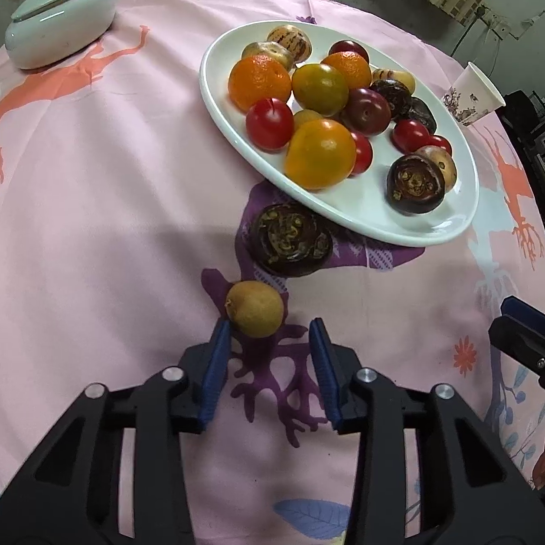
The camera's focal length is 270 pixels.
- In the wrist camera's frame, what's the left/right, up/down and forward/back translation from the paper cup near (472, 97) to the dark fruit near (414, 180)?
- 15.8 cm left, then 14.8 cm down, then 6.1 cm back
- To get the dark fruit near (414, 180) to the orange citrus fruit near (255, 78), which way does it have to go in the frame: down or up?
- up
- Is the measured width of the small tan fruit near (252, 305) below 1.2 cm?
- no
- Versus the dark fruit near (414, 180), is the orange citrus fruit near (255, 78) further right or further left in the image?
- left
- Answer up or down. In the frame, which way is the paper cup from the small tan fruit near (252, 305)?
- up
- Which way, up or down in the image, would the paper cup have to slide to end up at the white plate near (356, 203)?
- down
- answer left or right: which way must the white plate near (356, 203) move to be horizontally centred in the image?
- left
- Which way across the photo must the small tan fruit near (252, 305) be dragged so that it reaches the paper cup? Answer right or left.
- right
